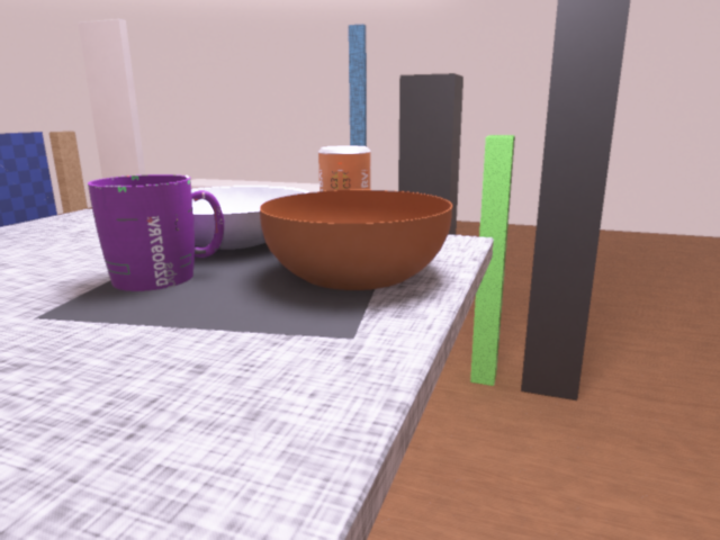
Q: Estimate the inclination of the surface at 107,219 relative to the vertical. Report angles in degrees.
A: 2
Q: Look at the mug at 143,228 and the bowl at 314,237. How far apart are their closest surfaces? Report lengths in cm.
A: 4
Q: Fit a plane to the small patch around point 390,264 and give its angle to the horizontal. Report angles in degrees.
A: 62
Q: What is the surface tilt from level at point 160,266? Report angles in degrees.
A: 83
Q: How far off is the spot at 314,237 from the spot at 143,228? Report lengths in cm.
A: 16
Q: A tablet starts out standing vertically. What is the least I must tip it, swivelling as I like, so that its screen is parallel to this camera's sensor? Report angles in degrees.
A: 17
